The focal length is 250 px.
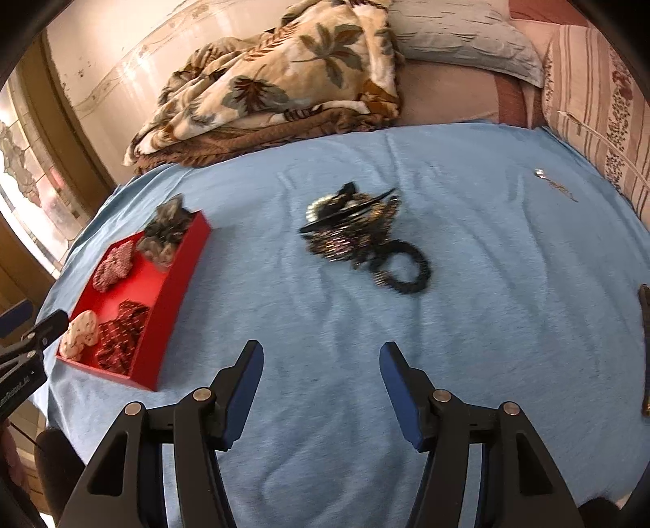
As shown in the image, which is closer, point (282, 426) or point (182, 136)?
point (282, 426)

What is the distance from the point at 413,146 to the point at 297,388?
401mm

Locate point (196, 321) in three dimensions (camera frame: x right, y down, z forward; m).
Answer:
(-0.128, 0.041, 0.232)

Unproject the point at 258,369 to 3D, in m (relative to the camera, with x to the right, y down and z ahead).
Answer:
(-0.029, 0.041, 0.108)

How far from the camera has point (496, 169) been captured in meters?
0.276

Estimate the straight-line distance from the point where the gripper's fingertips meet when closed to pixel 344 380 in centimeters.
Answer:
5.2

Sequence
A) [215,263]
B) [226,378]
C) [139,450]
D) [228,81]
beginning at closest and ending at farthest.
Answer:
[139,450] < [226,378] < [215,263] < [228,81]

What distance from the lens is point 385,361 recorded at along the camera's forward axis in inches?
4.23

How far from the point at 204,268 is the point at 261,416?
0.194 metres

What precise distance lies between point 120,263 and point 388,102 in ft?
1.925

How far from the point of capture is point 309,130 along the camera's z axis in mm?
476

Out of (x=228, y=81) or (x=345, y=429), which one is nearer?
(x=345, y=429)

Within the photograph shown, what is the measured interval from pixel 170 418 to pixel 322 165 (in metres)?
0.390

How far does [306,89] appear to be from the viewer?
392 millimetres

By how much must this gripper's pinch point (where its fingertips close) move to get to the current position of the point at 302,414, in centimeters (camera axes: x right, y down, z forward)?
(-1.4, 5.6, 2.6)

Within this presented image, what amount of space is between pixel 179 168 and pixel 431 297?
67.2 centimetres

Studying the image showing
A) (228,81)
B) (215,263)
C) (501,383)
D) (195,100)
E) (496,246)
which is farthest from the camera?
(195,100)

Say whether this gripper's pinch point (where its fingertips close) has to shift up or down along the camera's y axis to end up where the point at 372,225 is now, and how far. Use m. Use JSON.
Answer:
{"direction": "up", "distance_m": 0.087}

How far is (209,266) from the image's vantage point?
0.926 ft

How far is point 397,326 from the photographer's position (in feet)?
0.602

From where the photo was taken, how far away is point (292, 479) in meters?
0.125

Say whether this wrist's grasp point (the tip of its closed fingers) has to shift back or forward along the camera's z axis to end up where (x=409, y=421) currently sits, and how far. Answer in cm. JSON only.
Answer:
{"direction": "back", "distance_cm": 5.9}

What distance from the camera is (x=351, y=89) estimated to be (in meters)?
0.409

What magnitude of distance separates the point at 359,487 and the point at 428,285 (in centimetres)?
16.4

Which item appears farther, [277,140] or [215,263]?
[277,140]

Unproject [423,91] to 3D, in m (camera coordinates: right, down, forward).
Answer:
(0.223, -0.412, 0.394)

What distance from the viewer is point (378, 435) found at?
135mm
